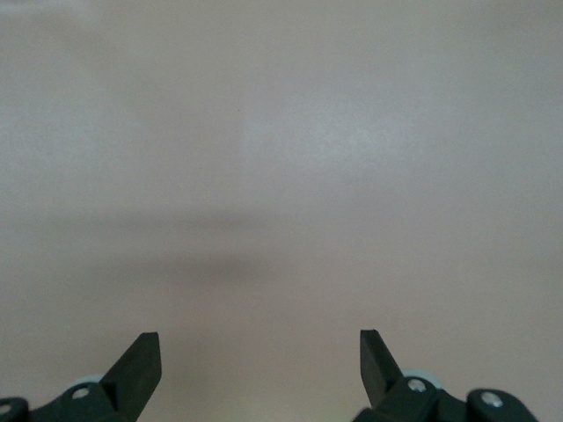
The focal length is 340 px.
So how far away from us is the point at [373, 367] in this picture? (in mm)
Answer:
~129 mm
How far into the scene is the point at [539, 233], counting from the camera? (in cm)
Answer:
~63.3 cm
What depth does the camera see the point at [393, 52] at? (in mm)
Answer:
~598 mm
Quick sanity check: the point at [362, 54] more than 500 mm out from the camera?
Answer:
yes
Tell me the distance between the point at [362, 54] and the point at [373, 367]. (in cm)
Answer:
~59.0 cm
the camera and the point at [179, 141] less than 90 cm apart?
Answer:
yes
